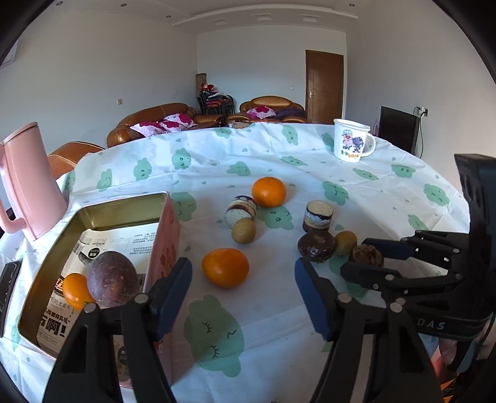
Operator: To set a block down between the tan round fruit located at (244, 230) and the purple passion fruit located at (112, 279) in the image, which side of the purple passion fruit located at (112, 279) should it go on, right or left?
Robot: right
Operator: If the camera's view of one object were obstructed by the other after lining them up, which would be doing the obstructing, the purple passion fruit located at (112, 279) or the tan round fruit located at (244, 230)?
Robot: the purple passion fruit
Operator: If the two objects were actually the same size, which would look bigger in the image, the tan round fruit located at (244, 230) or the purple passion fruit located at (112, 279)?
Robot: the purple passion fruit
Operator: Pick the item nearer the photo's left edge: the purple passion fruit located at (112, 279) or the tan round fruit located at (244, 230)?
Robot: the purple passion fruit
